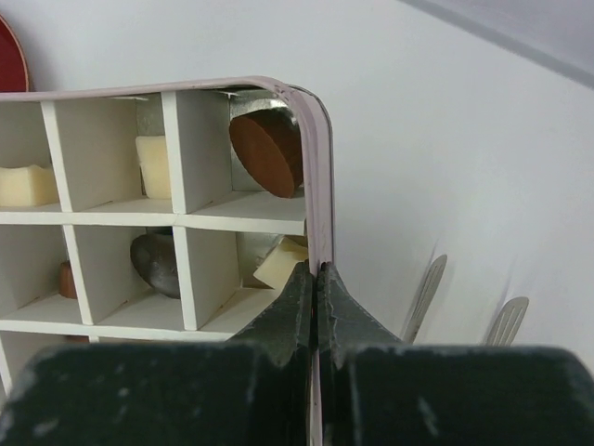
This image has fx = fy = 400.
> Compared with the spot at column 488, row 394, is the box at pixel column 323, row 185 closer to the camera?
No
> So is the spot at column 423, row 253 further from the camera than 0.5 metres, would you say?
No
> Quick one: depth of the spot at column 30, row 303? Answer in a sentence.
Its depth is about 0.179 metres.
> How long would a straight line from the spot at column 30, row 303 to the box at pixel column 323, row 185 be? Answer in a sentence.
It comes to 0.140 metres.
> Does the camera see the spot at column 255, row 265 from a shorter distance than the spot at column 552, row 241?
Yes
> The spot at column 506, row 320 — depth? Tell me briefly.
0.326 metres from the camera.
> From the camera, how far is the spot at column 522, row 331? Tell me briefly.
Somewhere near 0.327 metres.
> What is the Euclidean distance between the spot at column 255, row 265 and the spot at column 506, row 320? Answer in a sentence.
It comes to 0.252 metres.
